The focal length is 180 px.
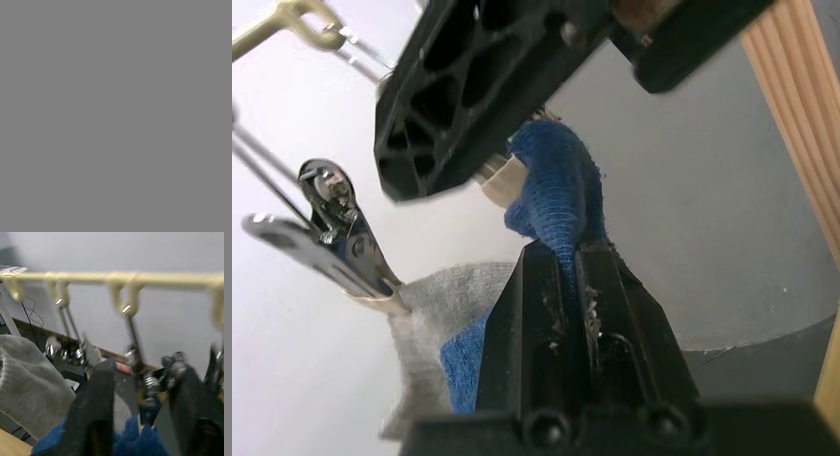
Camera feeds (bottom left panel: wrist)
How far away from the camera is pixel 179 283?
101 millimetres

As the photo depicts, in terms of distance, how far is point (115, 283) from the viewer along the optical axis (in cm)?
10.0

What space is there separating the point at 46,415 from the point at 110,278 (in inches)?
6.11

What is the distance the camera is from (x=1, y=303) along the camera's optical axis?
104.7cm

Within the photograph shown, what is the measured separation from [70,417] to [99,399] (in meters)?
0.012

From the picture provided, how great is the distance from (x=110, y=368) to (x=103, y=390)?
0.046 feet

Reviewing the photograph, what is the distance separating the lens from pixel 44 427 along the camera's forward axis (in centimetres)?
18.5

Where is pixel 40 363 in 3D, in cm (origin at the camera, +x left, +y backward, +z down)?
(8.1, -21.2, 2.2)

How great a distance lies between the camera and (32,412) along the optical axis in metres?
0.179

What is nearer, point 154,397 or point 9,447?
point 154,397

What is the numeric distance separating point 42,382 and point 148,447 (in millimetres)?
136

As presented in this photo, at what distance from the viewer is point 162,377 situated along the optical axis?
3.32 inches

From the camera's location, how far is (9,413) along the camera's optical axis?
0.164 m

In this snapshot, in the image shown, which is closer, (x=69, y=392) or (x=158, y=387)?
(x=158, y=387)

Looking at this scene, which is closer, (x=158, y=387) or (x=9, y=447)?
(x=158, y=387)

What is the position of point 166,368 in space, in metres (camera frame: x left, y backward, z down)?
(-0.026, -0.086, 0.012)

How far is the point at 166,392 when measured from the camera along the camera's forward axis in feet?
0.274

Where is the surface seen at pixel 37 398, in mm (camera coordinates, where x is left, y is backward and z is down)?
(74, -185, 55)

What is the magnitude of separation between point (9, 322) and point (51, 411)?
1107 mm

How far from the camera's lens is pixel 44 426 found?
18.5 centimetres
